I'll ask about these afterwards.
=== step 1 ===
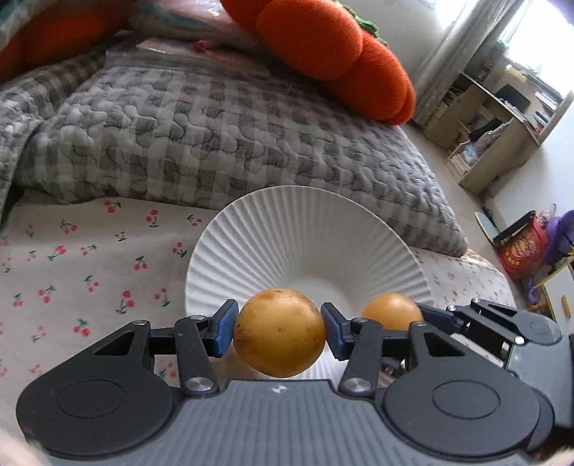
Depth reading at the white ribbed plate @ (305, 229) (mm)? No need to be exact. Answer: 233 mm
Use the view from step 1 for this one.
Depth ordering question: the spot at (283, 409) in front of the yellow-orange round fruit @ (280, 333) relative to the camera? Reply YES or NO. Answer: YES
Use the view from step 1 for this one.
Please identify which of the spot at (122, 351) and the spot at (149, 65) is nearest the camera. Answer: The spot at (122, 351)
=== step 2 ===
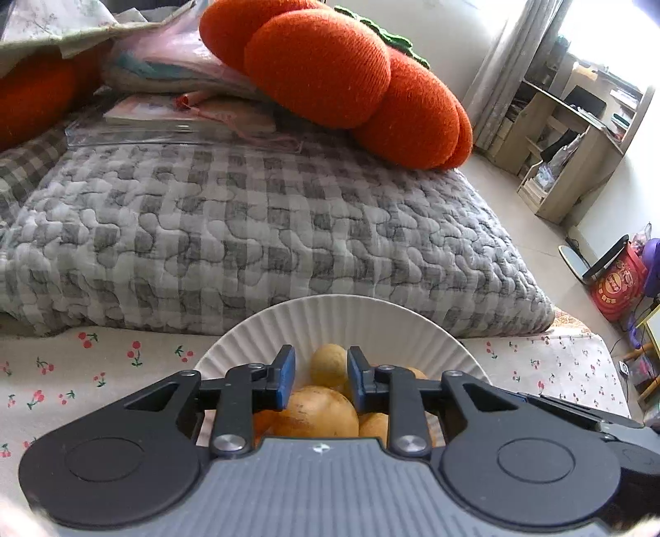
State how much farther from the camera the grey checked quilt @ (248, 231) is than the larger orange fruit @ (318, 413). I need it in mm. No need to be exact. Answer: 50 mm
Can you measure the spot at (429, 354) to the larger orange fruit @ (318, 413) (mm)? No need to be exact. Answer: 96 mm
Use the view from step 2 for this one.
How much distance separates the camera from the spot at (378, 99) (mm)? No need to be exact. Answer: 224 mm
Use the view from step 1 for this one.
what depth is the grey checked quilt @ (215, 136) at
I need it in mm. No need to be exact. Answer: 213 mm
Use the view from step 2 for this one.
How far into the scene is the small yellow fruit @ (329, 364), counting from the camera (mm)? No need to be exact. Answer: 172 mm
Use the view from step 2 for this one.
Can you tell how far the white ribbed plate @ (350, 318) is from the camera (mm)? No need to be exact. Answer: 203 mm
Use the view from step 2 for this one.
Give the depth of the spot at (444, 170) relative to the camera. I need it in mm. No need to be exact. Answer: 345 mm
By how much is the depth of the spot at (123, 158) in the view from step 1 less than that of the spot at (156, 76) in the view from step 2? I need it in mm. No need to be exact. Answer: 78 mm
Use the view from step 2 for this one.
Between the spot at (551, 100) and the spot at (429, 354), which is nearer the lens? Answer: The spot at (429, 354)
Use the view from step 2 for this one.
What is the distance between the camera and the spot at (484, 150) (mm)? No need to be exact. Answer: 1864 mm
